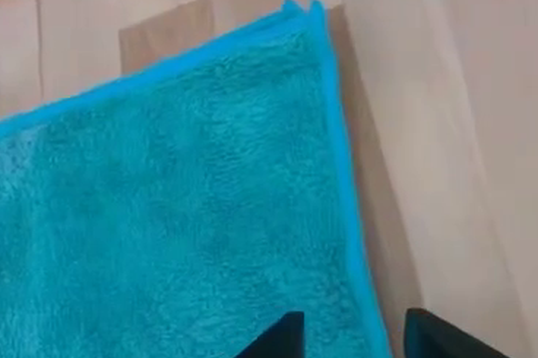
Along the approach direction, how far is the teal towel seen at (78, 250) past the fingertips (centimeters)?
Answer: Something like 8.2 centimeters.
Give the lateral move that would center the gripper on the teal towel. I need it in centimeters.
Answer: Maybe 10.3 centimeters left.
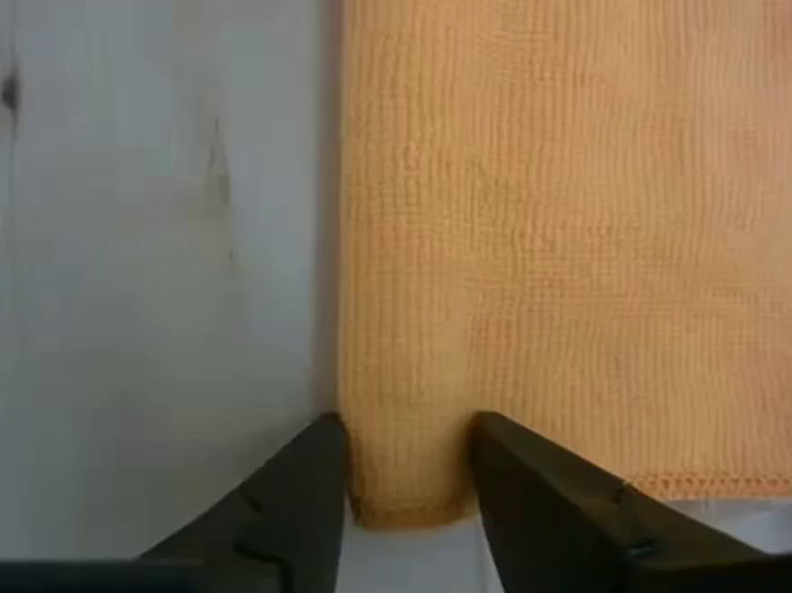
Along the approach direction, how far is the orange microfiber towel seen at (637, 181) past the fingertips (centimeters)?
Answer: Something like 2.5 centimeters.
Give the lateral move that would center the gripper on the orange microfiber towel. I need it in centimeters.
Answer: Maybe 4.7 centimeters right.
